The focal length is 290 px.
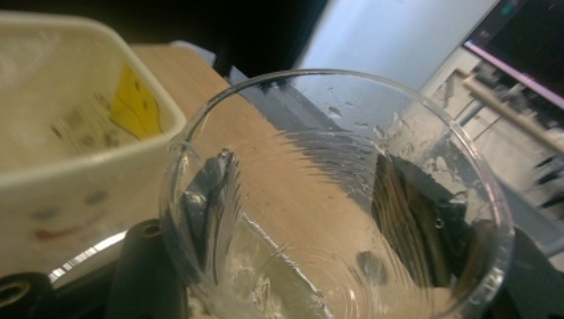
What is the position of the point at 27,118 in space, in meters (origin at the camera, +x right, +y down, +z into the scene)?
(-0.226, -0.036, 0.255)

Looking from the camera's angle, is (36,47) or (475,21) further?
(475,21)

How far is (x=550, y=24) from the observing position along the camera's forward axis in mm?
1184

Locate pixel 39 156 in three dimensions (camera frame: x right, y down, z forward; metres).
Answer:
(-0.227, -0.003, 0.269)

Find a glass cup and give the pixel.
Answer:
(333, 200)

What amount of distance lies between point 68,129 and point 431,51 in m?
1.594

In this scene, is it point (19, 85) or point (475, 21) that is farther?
point (475, 21)

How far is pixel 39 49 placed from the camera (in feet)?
0.776

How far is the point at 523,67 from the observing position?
1.259 metres

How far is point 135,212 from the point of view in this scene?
232 millimetres

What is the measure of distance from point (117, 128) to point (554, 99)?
1.617 m

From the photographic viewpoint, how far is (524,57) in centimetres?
124.9

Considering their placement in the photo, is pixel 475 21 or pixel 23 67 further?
pixel 475 21

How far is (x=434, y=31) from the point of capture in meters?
1.394

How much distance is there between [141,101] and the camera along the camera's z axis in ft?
0.819

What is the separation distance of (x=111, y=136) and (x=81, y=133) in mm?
29

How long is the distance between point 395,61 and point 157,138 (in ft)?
5.157

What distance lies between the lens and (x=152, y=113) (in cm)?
24.3
